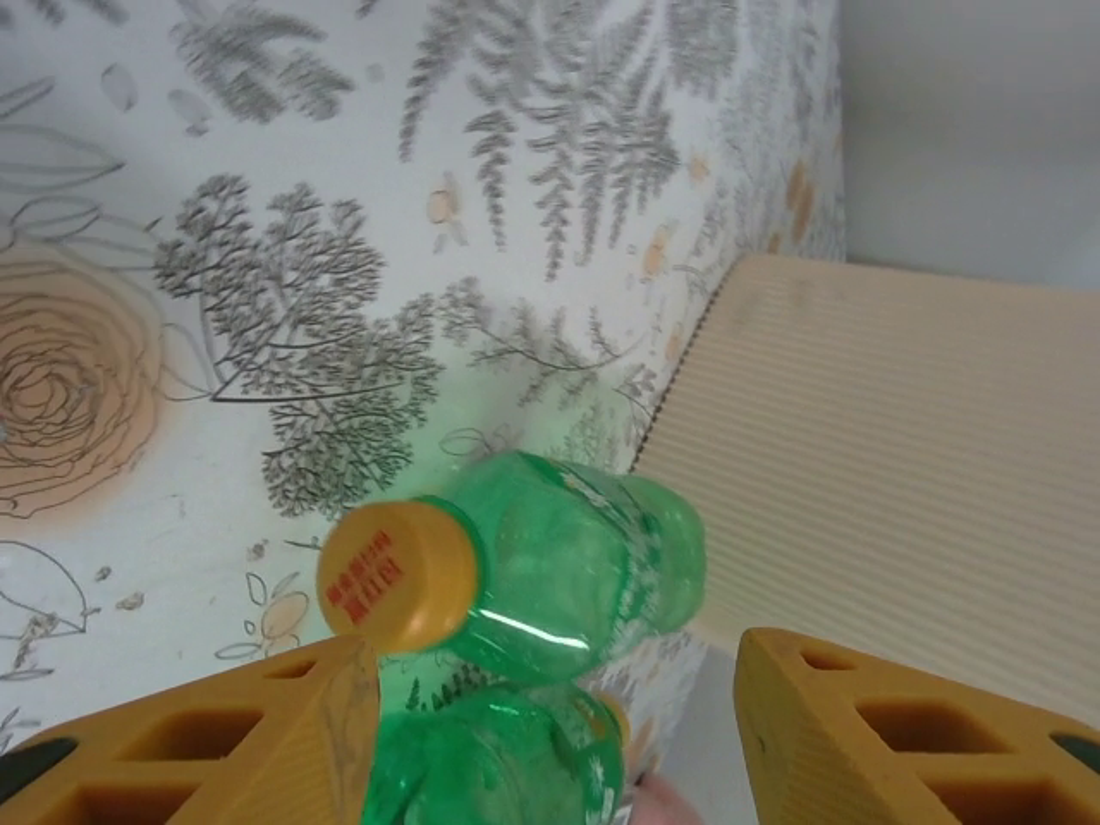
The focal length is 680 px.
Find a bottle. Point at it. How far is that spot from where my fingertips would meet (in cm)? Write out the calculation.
Where the fingertips would meet: pixel (556, 664), depth: about 9.3 cm
Bottle: pixel (540, 566), depth: about 15.9 cm
Ahead = object depth - fingertip depth = 15.9 - 9.3 = 6.6 cm
Right of the fingertips: about -0.2 cm
Down from the fingertips: about 0.1 cm
Total distance = sqrt(ahead^2 + right^2 + down^2) = sqrt(6.6^2 + (-0.2)^2 + 0.1^2) = 6.6 cm
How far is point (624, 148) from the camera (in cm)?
22.1
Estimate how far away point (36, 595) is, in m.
0.109
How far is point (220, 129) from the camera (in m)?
0.111
